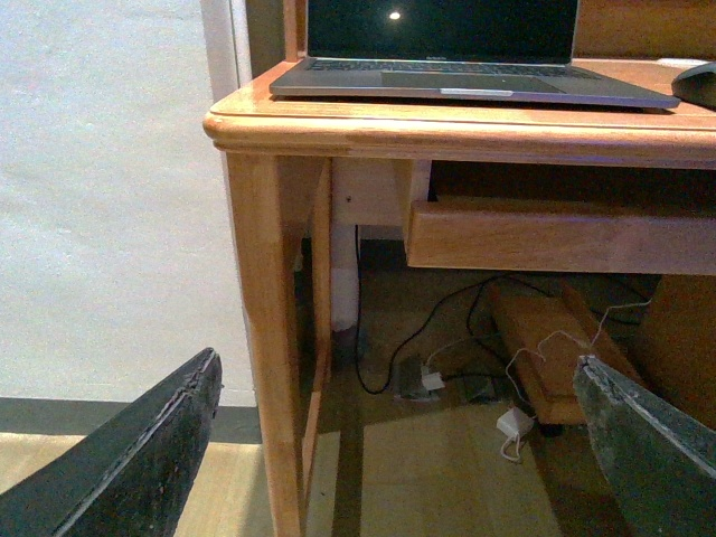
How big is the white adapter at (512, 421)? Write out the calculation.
Actual span ≈ 5.9 cm
Edge pixels: (504, 414), (525, 433)
Span in pixels = √((525 − 504)² + (433 − 414)²) = 28 px
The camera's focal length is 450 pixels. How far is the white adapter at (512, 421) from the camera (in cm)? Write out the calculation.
Depth = focal length × actual span ÷ span in pixels = 450 × 5.9 ÷ 28 = 94.8 cm
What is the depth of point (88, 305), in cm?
72.9
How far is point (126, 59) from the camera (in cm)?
54.2
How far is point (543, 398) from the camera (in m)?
0.978
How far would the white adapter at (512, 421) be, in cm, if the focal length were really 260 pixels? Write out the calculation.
Depth = focal length × actual span ÷ span in pixels = 260 × 5.9 ÷ 28 = 54.8 cm
